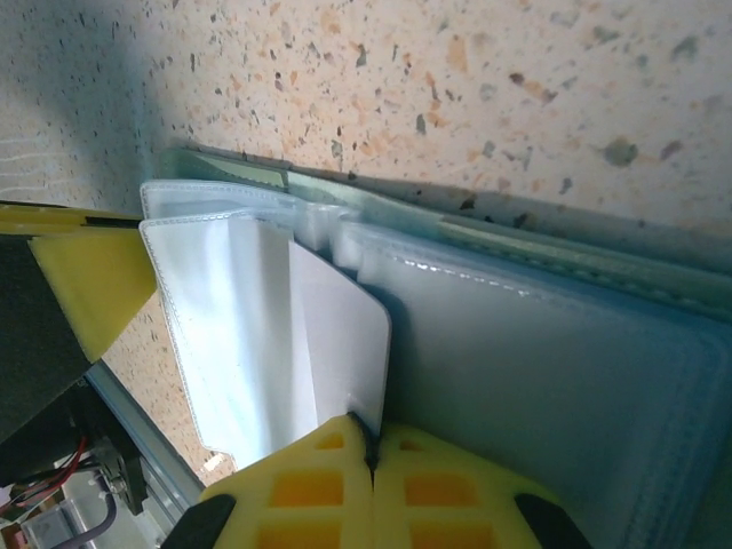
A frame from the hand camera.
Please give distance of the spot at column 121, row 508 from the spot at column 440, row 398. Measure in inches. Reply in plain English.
The 3D distance between the spot at column 121, row 508 and the spot at column 440, row 398 comes to 15.8 inches.
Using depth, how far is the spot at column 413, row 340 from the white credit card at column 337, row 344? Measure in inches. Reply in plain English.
Between the spot at column 413, row 340 and the white credit card at column 337, row 344, the distance is 0.7 inches.
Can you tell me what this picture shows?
A yellow gripper is holding a white card at an open wallet-like holder with clear plastic sleeves, resting on a speckled surface, with another yellow and black piece of equipment at the left.
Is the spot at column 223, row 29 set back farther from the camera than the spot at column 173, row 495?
Nope.
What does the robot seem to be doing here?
It seems to be putting a card into a clear sleeve or taking it out.
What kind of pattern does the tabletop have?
Multicoloured speckles, like terrazzo
